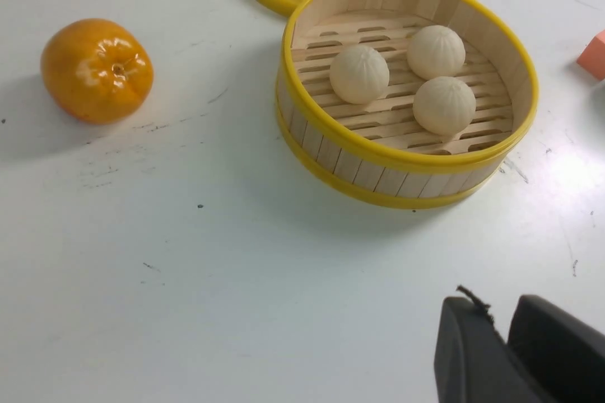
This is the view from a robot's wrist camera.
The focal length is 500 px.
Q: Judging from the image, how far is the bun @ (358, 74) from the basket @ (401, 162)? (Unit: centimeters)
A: Close to 8.9 cm.
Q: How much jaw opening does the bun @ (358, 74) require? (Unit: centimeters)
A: It's about 4.8 cm across.
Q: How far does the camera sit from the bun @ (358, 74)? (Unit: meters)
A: Around 0.405 m.
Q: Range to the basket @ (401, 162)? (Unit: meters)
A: Roughly 0.363 m.
